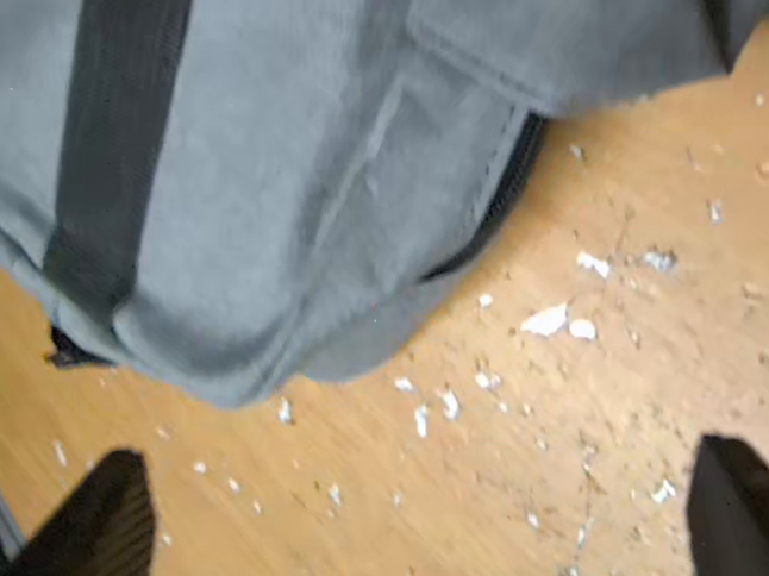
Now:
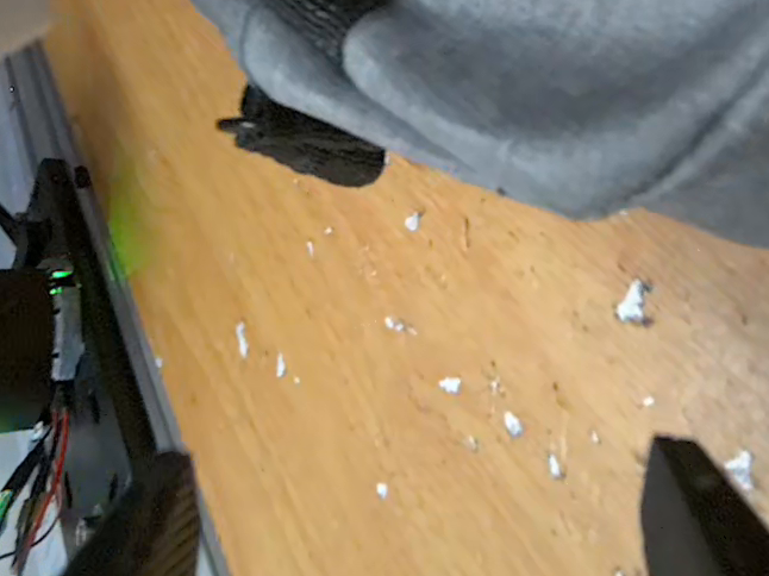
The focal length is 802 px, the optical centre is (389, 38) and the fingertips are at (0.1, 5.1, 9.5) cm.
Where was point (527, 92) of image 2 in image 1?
[201, 350]
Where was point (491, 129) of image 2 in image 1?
[187, 371]
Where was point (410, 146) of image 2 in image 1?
[153, 374]
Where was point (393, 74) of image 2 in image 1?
[140, 339]
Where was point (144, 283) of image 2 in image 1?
out of view
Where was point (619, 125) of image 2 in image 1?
[239, 371]
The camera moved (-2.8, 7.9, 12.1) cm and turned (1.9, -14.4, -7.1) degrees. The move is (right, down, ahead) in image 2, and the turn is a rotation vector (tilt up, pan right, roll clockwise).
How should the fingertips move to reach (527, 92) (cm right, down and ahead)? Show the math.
In image 1: (201, 350)
Lens distortion: small, but non-square pixels can throw off triangulation
Estimated depth ~ 11.0 cm
Right of the camera = (x - centre x) * depth / focal length = (527 - 389) * 11.0 / 802 = 1.9 cm
Down from the camera = (y - centre y) * depth / focal length = (92 - 38) * 11.0 / 802 = 0.7 cm
Offset = (right, down, depth) - fingertips = (1.9, 0.7, 11.0) - (0.1, 5.1, 9.5) = (1.8, -4.4, 1.5) cm
Between the fingers? no
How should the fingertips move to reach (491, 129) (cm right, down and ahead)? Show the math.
In image 1: (187, 371)
Lens distortion: small, but non-square pixels can throw off triangulation
Estimated depth ~ 11.0 cm
Right of the camera = (x - centre x) * depth / focal length = (491 - 389) * 11.0 / 802 = 1.4 cm
Down from the camera = (y - centre y) * depth / focal length = (129 - 38) * 11.0 / 802 = 1.2 cm
Offset = (right, down, depth) - fingertips = (1.4, 1.2, 11.0) - (0.1, 5.1, 9.5) = (1.3, -3.9, 1.5) cm
Between the fingers? no
